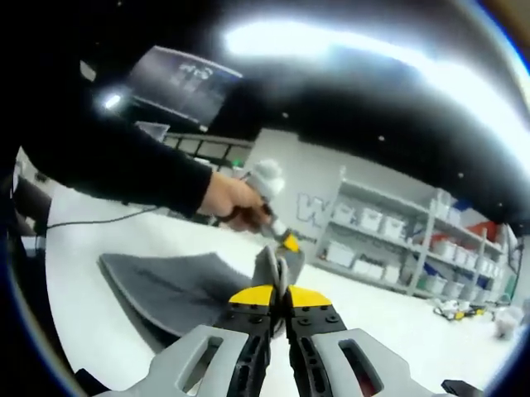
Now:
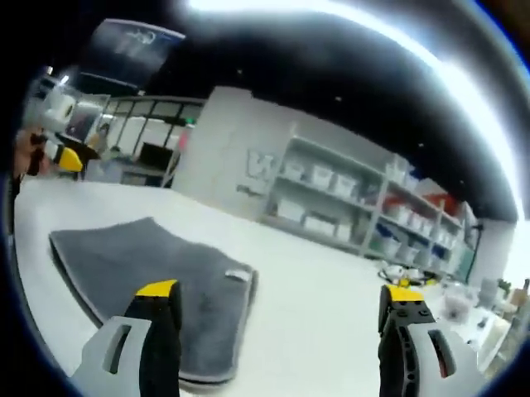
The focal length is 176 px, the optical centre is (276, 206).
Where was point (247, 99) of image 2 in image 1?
[294, 143]
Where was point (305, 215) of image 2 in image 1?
[354, 258]
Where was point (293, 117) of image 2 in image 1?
[341, 161]
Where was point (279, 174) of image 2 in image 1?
[330, 219]
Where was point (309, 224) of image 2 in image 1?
[358, 267]
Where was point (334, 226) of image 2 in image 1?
[383, 268]
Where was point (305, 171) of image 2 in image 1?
[354, 214]
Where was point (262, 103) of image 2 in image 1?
[310, 147]
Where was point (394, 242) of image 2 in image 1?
[440, 280]
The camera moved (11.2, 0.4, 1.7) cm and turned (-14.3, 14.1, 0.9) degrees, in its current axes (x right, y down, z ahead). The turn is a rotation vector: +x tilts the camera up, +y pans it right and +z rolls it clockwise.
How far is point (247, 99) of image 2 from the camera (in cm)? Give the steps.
Match in image 1: (294, 143)
Lens distortion: too large to triangulate
Depth ≈ 274.3 cm
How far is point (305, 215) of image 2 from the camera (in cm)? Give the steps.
Match in image 1: (354, 258)
Lens distortion: too large to triangulate
Depth ≈ 261.2 cm
